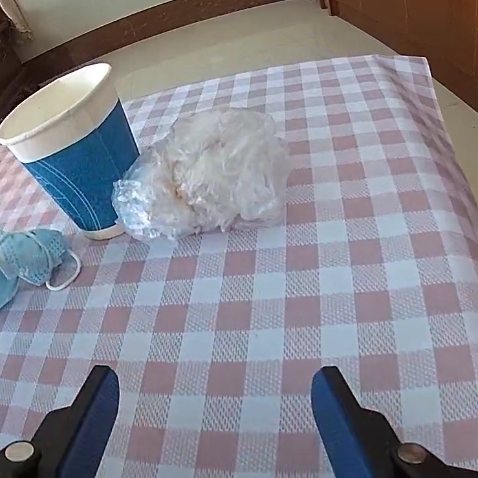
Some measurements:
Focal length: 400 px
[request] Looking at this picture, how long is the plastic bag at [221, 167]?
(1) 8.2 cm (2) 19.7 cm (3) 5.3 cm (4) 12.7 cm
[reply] 1
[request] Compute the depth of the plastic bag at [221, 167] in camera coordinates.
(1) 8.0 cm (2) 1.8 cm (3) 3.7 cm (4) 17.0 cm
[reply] 4
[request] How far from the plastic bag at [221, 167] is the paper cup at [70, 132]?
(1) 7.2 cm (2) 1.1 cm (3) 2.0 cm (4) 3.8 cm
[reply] 1
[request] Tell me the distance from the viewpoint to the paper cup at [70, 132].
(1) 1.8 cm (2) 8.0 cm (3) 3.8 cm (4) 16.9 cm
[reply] 4
